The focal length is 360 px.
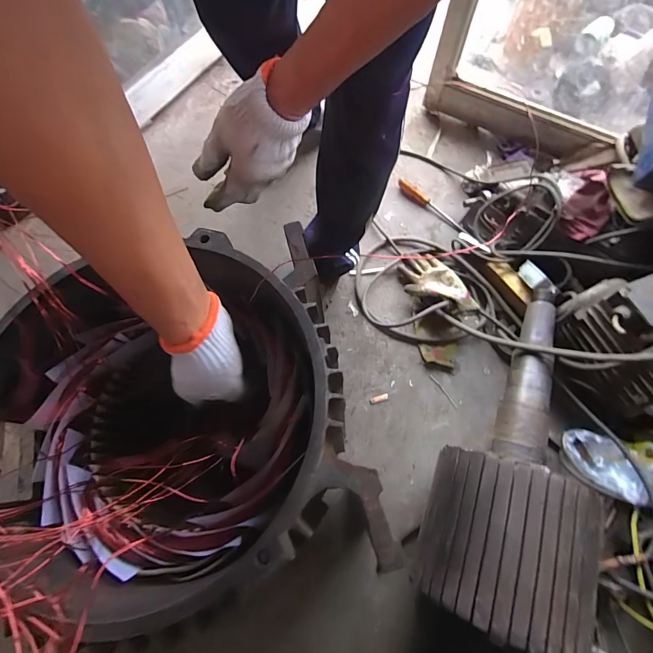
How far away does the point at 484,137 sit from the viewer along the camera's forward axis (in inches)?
41.55

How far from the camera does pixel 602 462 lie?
25.81 inches

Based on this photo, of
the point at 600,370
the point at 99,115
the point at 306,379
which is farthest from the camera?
the point at 600,370

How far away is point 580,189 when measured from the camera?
0.740m

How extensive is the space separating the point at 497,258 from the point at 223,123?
698 millimetres

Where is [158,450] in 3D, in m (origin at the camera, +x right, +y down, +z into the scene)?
(-0.178, 0.132, 0.380)

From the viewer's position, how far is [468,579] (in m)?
0.467

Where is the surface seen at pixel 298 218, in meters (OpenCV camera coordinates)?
(-0.075, -0.288, 0.954)

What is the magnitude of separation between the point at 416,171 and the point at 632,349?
26.44 inches

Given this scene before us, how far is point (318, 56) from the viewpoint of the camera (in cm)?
32.0

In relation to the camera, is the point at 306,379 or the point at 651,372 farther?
the point at 651,372

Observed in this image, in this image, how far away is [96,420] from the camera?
461 mm

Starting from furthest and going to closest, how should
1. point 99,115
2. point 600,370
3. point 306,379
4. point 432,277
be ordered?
point 432,277
point 600,370
point 306,379
point 99,115

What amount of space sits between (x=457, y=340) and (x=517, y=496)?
1.302 ft

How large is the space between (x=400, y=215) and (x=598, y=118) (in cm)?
57.0

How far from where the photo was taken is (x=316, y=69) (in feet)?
1.072

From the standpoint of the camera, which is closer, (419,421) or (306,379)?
(306,379)

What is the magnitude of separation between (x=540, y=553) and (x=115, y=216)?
1.954 feet

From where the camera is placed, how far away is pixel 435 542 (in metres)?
0.523

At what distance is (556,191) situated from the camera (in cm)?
76.1

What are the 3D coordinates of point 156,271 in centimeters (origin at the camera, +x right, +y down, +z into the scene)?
(-13.4, -4.3, 28.2)

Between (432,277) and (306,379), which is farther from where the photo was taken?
(432,277)

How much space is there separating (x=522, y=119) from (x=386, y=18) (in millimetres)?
940
